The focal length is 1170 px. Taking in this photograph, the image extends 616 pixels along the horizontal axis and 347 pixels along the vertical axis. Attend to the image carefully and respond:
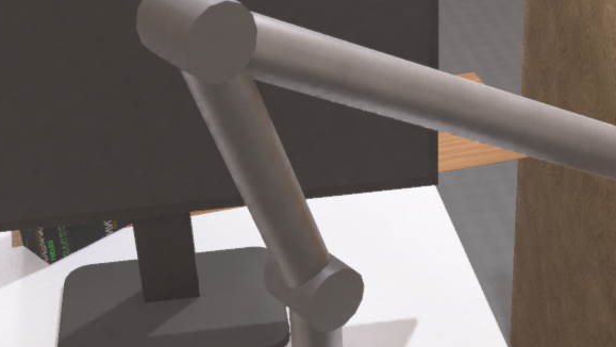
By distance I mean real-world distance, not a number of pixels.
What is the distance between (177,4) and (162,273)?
1.435ft

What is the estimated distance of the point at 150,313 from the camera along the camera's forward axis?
1.14 meters

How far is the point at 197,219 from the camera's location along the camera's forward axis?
4.240 feet

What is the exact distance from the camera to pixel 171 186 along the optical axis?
1075mm

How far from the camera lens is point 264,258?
120.5 cm

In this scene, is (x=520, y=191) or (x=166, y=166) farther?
(x=520, y=191)

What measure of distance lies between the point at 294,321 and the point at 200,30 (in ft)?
0.99

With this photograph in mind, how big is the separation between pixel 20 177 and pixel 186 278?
0.19 m

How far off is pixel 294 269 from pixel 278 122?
0.19 meters

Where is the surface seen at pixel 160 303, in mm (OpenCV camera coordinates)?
(-145, 128, 1148)

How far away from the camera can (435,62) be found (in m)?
1.04

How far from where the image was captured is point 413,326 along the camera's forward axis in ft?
3.65

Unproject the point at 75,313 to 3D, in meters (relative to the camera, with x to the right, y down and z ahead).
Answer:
(-0.228, 0.137, 1.142)

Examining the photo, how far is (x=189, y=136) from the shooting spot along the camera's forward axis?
41.36 inches

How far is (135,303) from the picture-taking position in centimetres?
115.0

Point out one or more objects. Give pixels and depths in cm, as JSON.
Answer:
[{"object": "monitor", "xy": [81, 120], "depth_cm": 103.0}]
